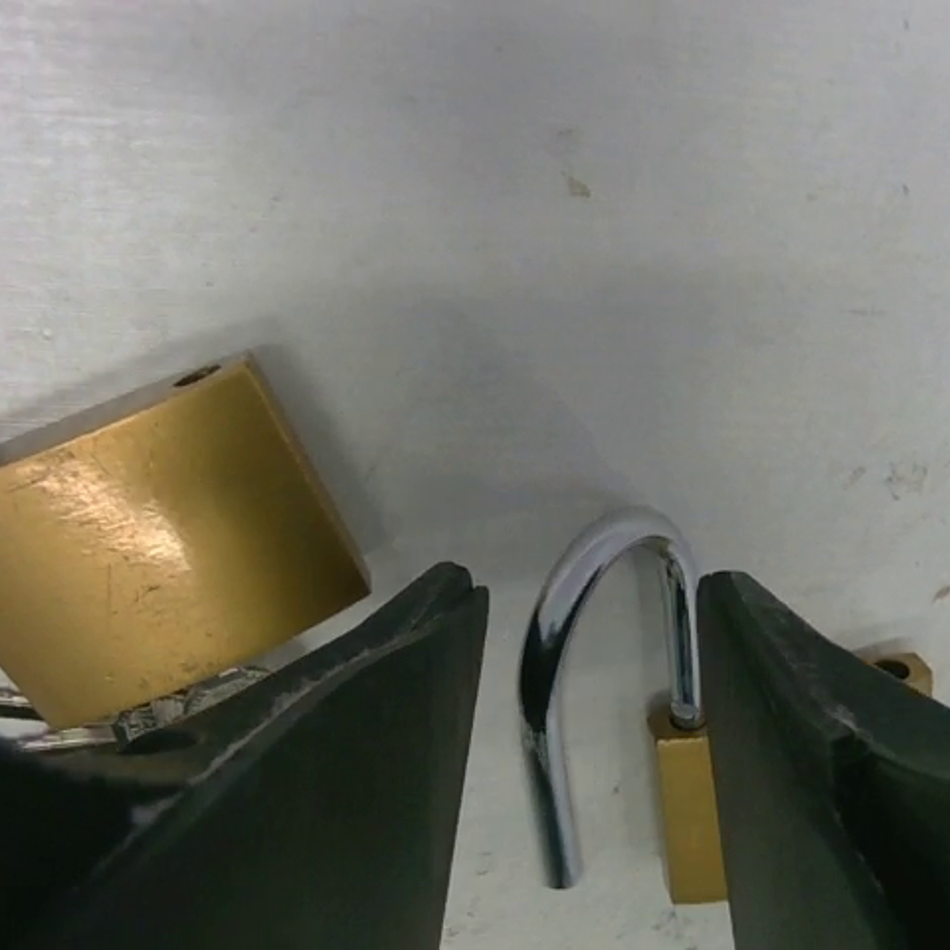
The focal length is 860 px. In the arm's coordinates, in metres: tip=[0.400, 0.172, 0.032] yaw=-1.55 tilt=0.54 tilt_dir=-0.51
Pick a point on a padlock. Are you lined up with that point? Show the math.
Padlock: at (129, 545)
Spot straight below the gripper: (556, 525)
Offset right in the image ≈ -0.071 m
Offset up in the image ≈ 0.014 m (measured in the arm's xy plane; from this camera angle, the point appears below the landing spot)
Image right, in the arm's axes = (cos(yaw), sin(yaw)) = (cos(-1.55), sin(-1.55)) = (0.021, -1.000)
Image up, in the arm's axes = (-sin(yaw), cos(yaw)) = (1.000, 0.021)
Move = offset right × image right + offset up × image up = -0.071 × (0.021, -1.000) + 0.014 × (1.000, 0.021) = (0.013, 0.071) m
New position = tip + move = (0.400, 0.172) + (0.013, 0.071) = (0.413, 0.243) m
Length of the move = √(0.013² + 0.071²) = 0.072 m
Lined up (within 0.02 m)? 0.072 ≥ 0.02, so no
